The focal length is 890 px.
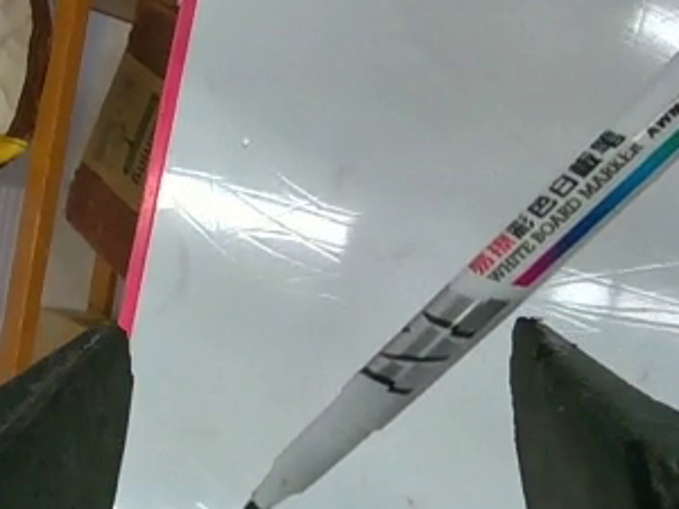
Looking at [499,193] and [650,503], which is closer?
[650,503]

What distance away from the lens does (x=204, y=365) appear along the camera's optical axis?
336 mm

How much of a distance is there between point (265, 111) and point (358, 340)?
0.091 metres

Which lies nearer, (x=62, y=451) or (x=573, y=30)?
(x=62, y=451)

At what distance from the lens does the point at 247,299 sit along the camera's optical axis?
33.2 cm

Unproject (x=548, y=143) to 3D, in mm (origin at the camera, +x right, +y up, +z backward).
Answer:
(74, 39, -314)

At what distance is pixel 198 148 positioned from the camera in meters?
0.330

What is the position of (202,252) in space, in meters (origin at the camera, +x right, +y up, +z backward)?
(-0.052, 0.001, -0.332)

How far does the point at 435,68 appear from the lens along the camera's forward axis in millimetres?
316

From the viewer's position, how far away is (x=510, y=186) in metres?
0.316

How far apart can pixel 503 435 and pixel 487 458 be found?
0.034 feet

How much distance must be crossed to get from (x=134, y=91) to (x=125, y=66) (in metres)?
0.019

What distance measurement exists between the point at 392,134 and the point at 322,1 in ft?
0.180

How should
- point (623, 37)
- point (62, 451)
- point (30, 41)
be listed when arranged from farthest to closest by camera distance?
point (30, 41) > point (623, 37) > point (62, 451)

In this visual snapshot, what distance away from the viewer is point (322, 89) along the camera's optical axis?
322 mm

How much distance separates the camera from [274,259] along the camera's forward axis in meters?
0.329

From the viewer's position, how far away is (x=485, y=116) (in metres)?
0.316

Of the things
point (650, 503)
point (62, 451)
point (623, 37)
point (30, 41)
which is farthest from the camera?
point (30, 41)

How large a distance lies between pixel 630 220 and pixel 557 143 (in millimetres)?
37

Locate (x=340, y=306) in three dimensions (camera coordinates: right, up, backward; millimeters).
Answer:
(0, -19, -327)

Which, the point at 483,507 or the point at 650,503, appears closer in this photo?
the point at 650,503

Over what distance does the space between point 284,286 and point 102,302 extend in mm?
322

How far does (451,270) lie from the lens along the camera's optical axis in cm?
32.2
